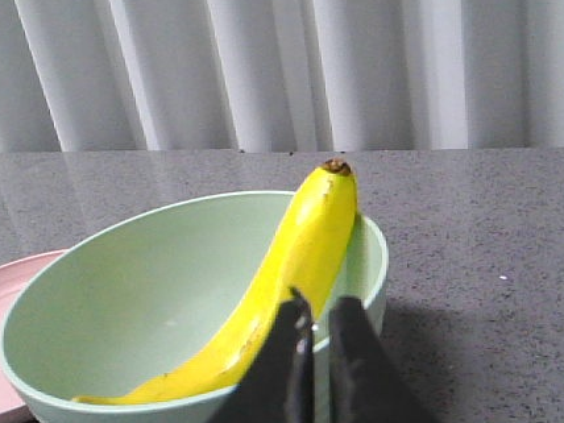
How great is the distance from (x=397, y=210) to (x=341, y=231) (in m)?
0.23

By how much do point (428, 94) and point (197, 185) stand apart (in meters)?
0.27

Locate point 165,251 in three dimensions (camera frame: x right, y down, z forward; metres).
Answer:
(-0.075, 0.025, 0.423)

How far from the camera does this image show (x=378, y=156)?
0.70 m

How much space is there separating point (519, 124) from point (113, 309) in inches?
18.66

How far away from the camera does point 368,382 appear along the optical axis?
86 mm

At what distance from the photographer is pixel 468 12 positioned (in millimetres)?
624

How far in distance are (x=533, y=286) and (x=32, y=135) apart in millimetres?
730

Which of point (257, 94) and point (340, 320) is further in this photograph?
point (257, 94)

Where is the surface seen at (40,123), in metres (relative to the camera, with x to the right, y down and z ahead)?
(-0.335, -0.123, 0.909)

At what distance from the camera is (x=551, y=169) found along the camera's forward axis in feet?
1.97

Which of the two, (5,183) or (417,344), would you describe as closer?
(417,344)

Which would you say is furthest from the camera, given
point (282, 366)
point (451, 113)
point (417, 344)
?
point (451, 113)

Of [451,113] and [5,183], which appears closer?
[451,113]

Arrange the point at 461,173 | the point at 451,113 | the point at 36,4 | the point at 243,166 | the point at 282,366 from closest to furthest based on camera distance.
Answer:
the point at 282,366 → the point at 461,173 → the point at 451,113 → the point at 243,166 → the point at 36,4

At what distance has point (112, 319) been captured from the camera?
0.40 metres

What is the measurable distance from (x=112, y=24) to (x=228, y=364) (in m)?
0.57

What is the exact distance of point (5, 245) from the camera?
25.76 inches

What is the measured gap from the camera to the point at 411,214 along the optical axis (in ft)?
1.86

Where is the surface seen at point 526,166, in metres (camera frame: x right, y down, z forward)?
(0.236, -0.043, 0.614)

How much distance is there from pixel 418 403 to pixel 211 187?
0.63 m

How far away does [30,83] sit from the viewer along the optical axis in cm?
88.0

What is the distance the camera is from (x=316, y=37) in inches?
28.05
